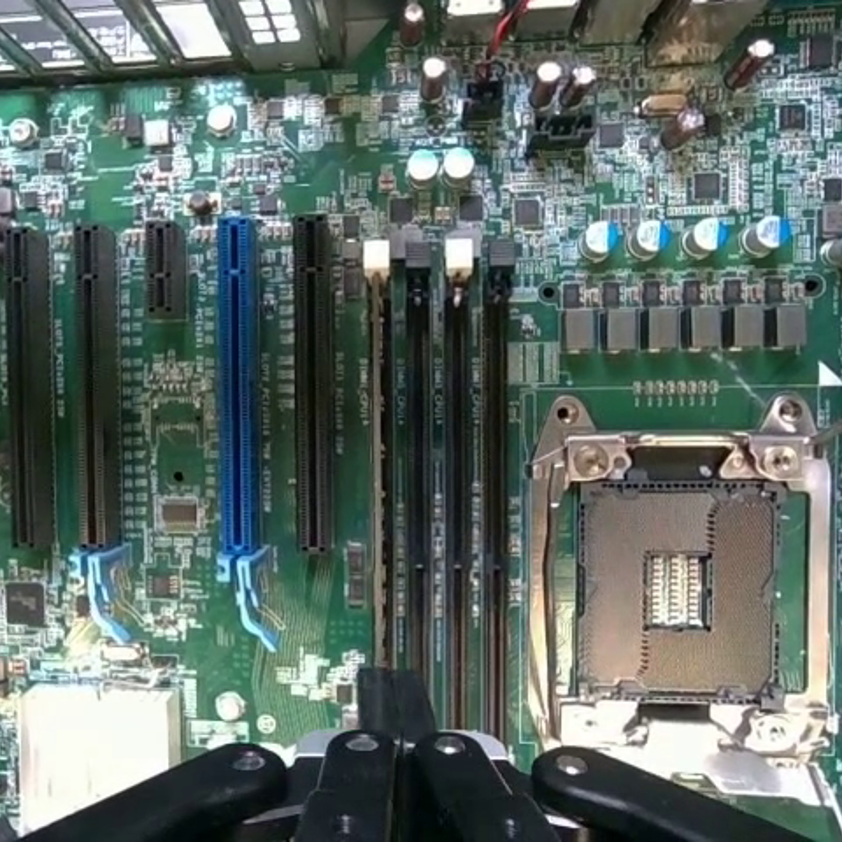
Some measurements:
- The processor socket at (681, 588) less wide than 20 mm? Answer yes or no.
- No.
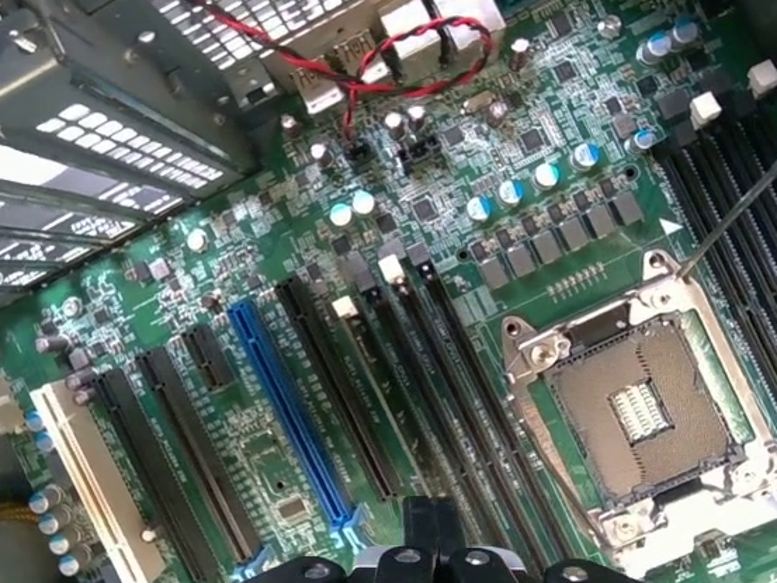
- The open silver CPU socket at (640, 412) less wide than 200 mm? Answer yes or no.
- Yes.
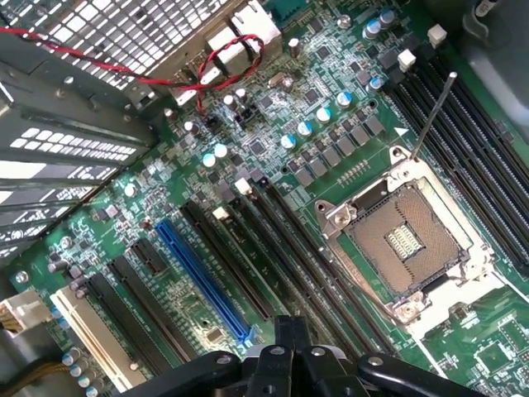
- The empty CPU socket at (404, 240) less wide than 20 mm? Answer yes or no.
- No.
